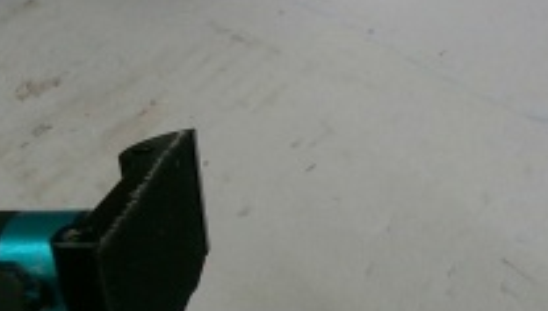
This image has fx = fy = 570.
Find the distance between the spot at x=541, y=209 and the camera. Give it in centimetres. approx. 20.1 centimetres
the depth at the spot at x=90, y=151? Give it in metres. approx. 0.261 metres
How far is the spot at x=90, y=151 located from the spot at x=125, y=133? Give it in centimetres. approx. 1.6 centimetres
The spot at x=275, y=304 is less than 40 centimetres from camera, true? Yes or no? yes
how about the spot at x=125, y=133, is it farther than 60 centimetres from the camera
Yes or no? no
